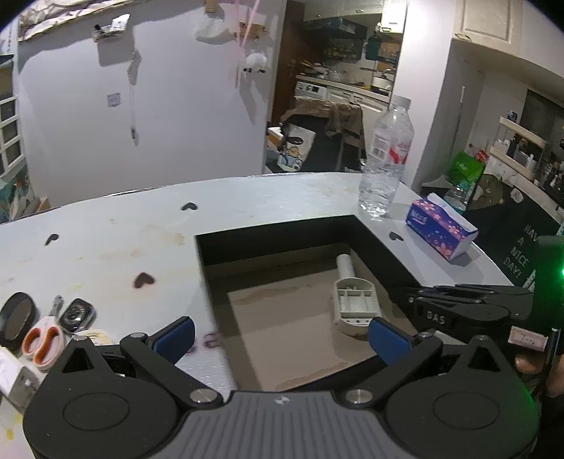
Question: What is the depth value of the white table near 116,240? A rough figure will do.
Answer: 33cm

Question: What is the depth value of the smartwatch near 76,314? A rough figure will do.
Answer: 21cm

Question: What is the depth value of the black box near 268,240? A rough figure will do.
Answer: 29cm

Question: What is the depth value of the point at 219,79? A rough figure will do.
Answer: 85cm

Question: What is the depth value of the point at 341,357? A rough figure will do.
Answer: 24cm

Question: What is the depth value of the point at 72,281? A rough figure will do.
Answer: 26cm

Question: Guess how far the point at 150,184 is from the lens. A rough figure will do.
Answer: 101cm

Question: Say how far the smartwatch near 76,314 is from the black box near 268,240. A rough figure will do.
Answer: 23cm

